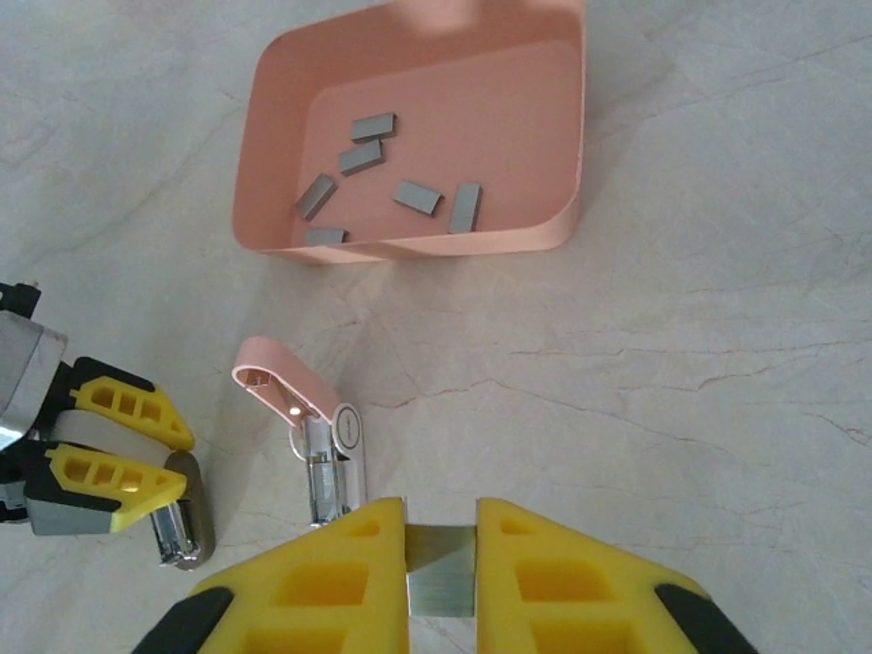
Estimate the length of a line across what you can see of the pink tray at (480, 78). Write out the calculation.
Physical size ≈ 18.0 cm
Opposite edges: (245, 131), (582, 131)
Size in pixels = 582 − 245 = 337 px
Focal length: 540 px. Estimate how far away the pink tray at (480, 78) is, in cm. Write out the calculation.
Depth = focal length × physical size ÷ size in pixels = 540 × 18.0 ÷ 337 = 28.8 cm
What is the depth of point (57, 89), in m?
0.457
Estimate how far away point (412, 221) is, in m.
0.288
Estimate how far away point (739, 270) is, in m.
0.224
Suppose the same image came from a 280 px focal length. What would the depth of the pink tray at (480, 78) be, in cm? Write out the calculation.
Depth = focal length × physical size ÷ size in pixels = 280 × 18.0 ÷ 337 = 15.0 cm
